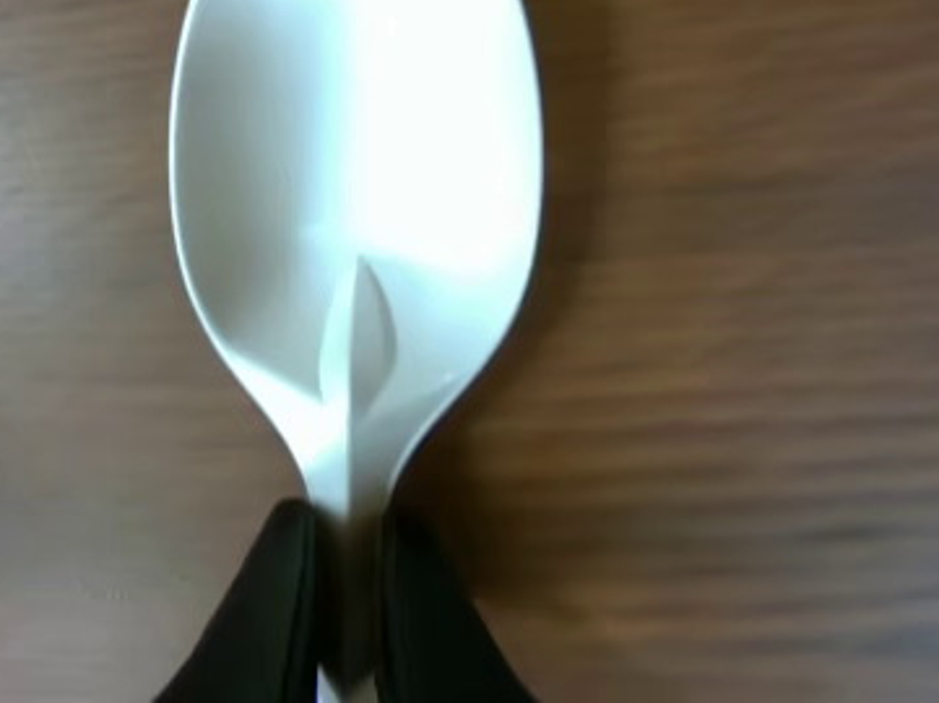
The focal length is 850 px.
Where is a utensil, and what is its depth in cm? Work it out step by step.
Location: (352, 89)
Edge pixels: (178, 247), (534, 247)
Size in pixels = 534 − 178 = 356 px
Actual size ≈ 3.8 cm
Distance from the camera = focal length × actual size ÷ size in pixels = 850 × 3.8 ÷ 356 = 9.1 cm
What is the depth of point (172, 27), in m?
0.10
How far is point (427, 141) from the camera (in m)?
0.09
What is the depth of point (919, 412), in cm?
8.4
